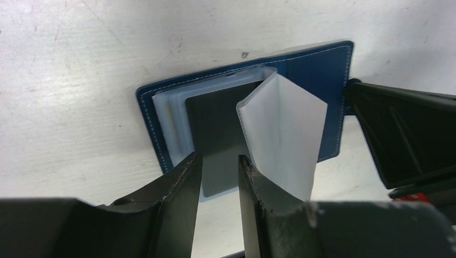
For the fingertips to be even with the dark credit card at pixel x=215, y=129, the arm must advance 0.026 metres.
